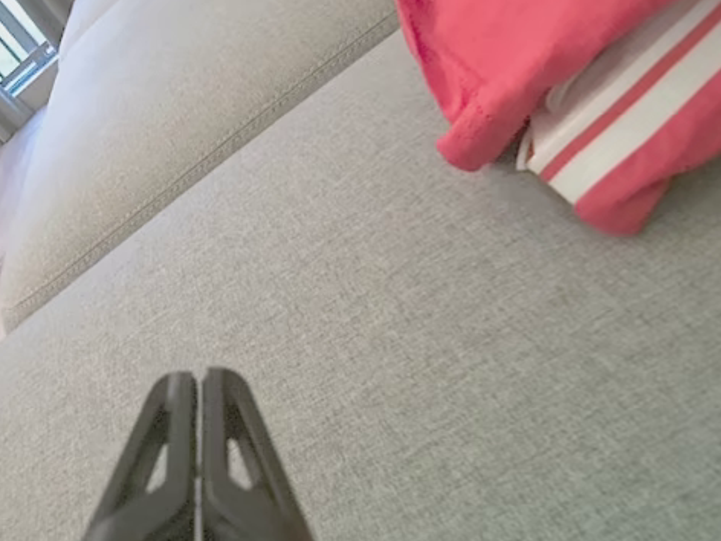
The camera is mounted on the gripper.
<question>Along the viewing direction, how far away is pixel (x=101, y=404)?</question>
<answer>about 28.8 cm</answer>
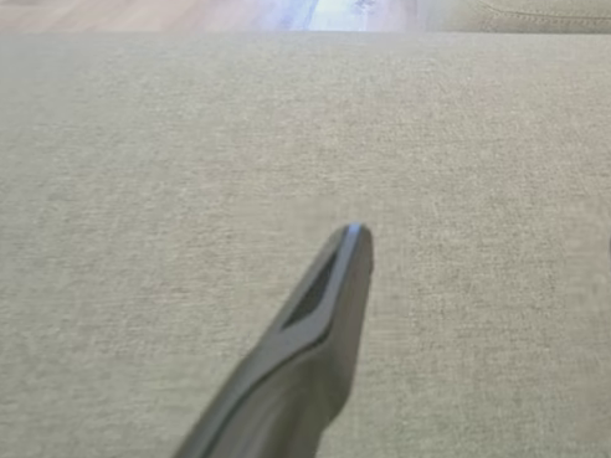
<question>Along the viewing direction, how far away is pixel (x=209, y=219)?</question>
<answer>about 23.8 cm</answer>
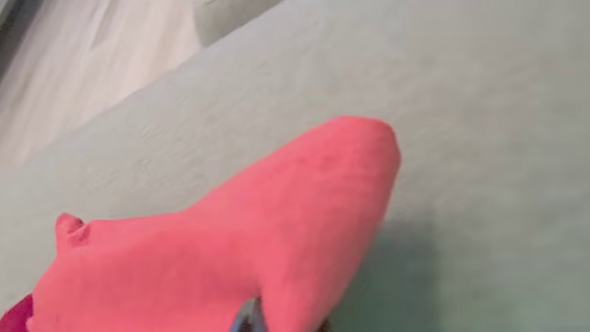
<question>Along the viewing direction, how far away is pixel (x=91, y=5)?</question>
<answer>about 210.4 cm</answer>
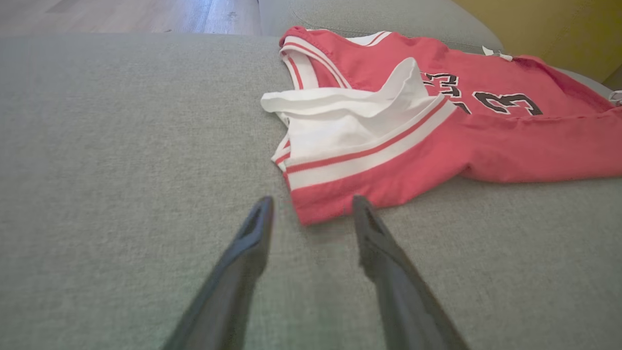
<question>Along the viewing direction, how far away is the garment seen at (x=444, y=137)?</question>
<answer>about 16.8 cm</answer>
